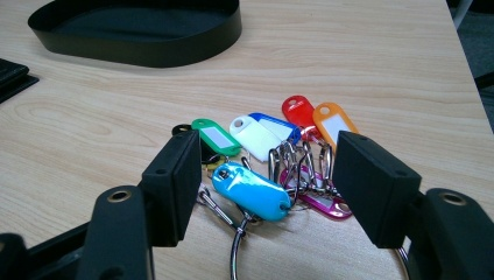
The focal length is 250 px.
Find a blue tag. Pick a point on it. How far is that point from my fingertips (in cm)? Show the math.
Where the fingertips would meet: at (266, 154), depth ~ 11.2 cm
Blue tag: at (260, 195), depth ~ 14.3 cm
Forward = object depth - fingertip depth = 14.3 - 11.2 = 3.1 cm
Right of the fingertips ~ -0.1 cm
Down from the fingertips ~ 2.5 cm
Distance = sqrt(forward**2 + right**2 + down**2) = sqrt(3.1**2 + (-0.1)**2 + 2.5**2) = 4.0 cm
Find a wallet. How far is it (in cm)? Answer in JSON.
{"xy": [15, 81], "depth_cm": 26.8}
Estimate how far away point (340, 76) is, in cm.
23.4
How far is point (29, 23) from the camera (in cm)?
31.9
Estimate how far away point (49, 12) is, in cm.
36.3
